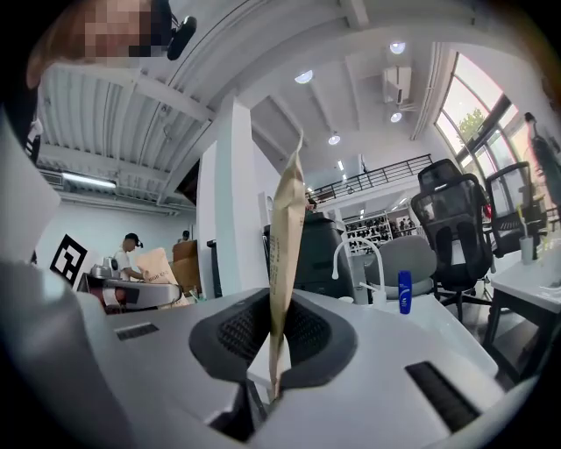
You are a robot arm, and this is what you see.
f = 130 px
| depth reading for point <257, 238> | 0.87 m |
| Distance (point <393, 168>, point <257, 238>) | 6.31 m |
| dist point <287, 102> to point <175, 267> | 5.73 m |
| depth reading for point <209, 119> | 1.25 m |
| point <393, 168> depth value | 4.25 m |
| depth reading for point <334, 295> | 0.71 m |
